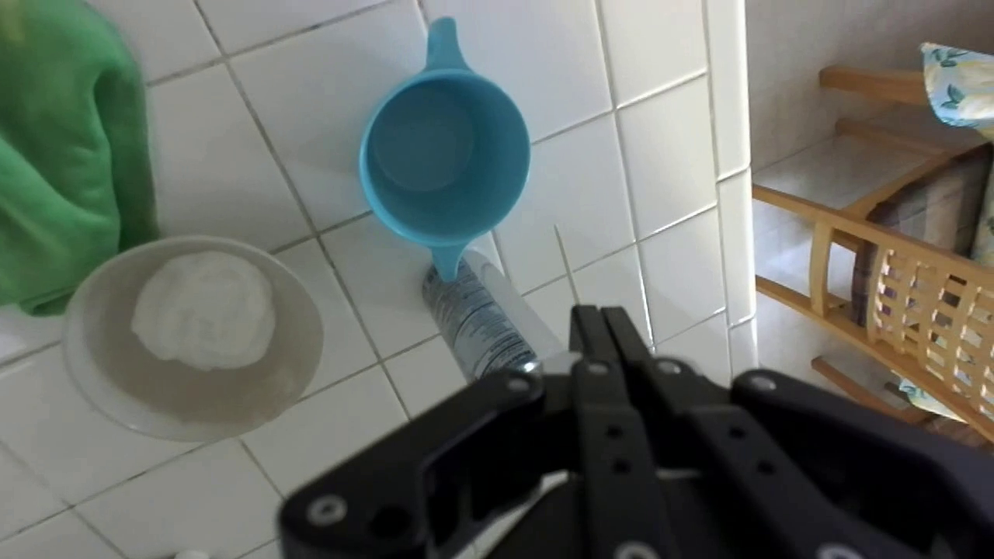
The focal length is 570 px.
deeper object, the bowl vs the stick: the stick
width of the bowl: 0.102 metres
